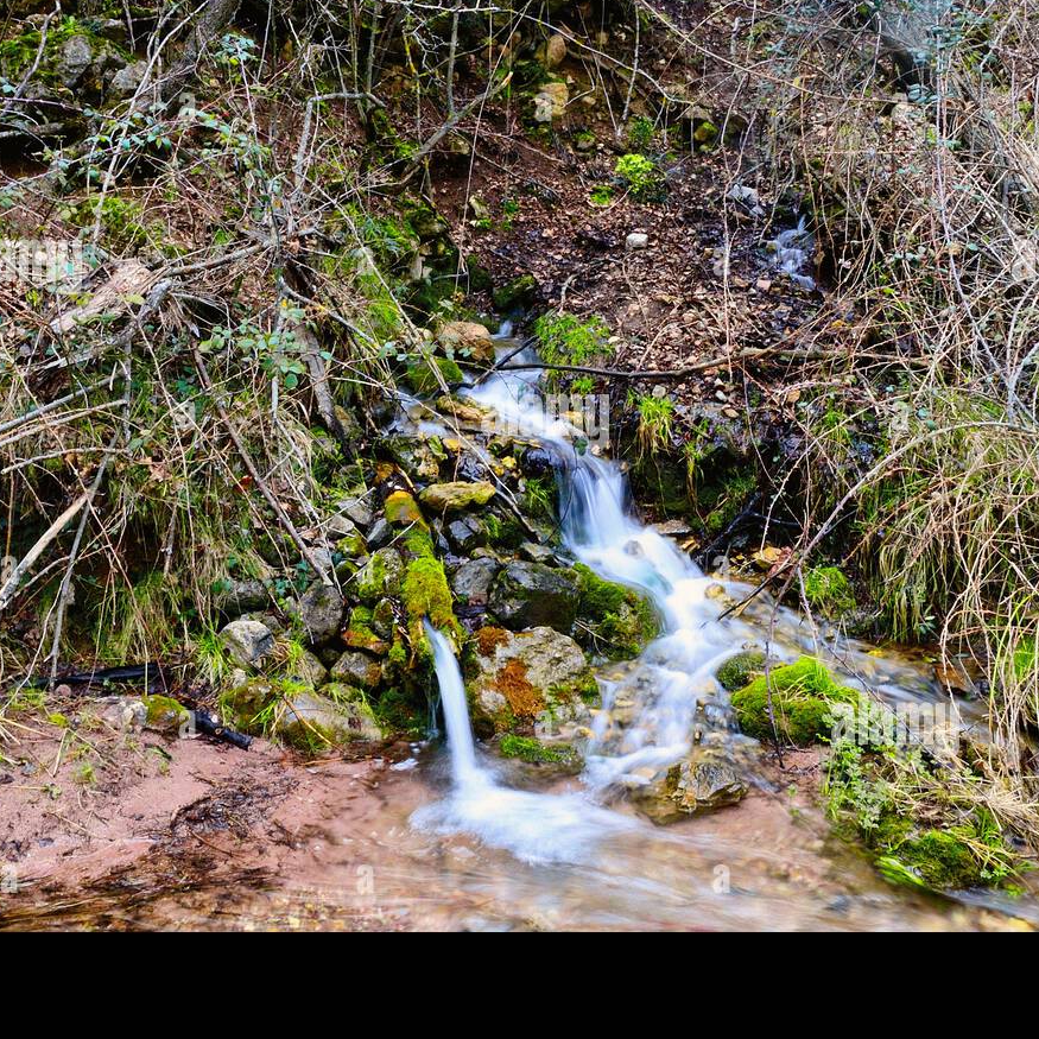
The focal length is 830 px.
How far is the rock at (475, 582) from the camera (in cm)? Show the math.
Endpoints: (480, 557), (480, 607)
True size ≈ 25.4 cm
Apparent size = 607 - 557 = 50 px
Depth = focal length × true size / apparent size = 830 × 25.4 / 50 = 421.6 cm
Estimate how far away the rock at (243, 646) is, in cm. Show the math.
Endpoints: (226, 624), (266, 657)
True size ≈ 22.4 cm
Apparent size = √((266 - 226)² + (657 - 624)²) = 52 px
Depth = focal length × true size / apparent size = 830 × 22.4 / 52 = 357.5 cm
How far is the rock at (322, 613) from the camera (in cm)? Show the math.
Endpoints: (318, 580), (318, 646)
True size ≈ 30.3 cm
Apparent size = 646 - 580 = 66 px
Depth = focal length × true size / apparent size = 830 × 30.3 / 66 = 381.0 cm
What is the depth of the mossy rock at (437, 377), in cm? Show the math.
Endpoints: (404, 375), (463, 375)
True size ≈ 37.1 cm
Apparent size = 463 - 404 = 59 px
Depth = focal length × true size / apparent size = 830 × 37.1 / 59 = 521.9 cm
